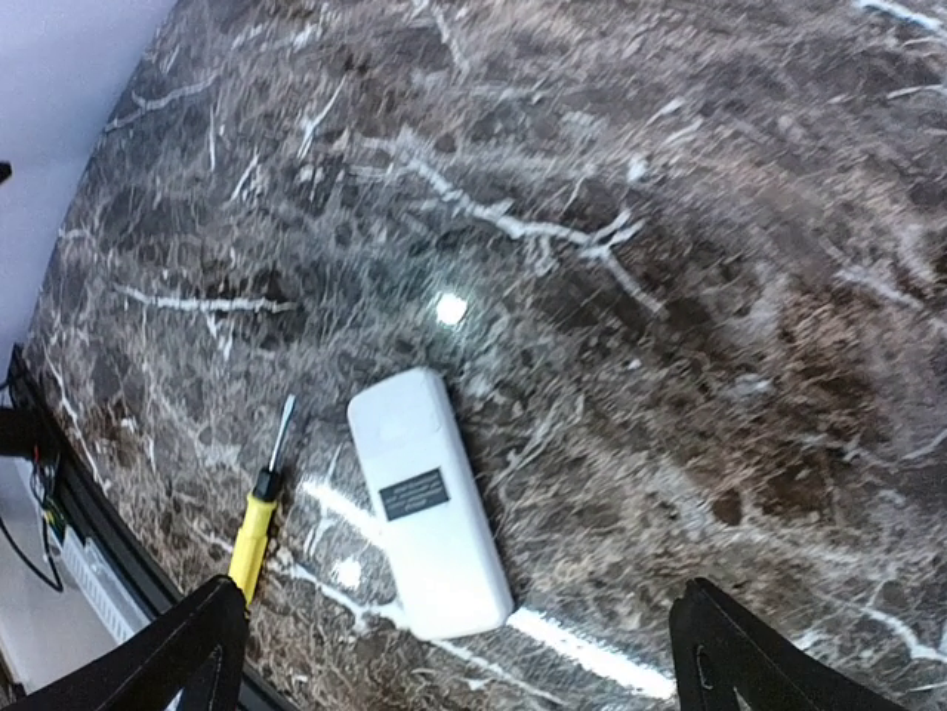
Looking through the camera, which side of the white remote control at <452, 584> does the screwdriver at <252, 541> not sit on, right or left?
(A) left
(B) right
-> B
Sorting the white remote control at <452, 584> and the screwdriver at <252, 541> by pixel x in ascending order, which comes first, the screwdriver at <252, 541> or the white remote control at <452, 584>?
(A) the white remote control
(B) the screwdriver
-> B
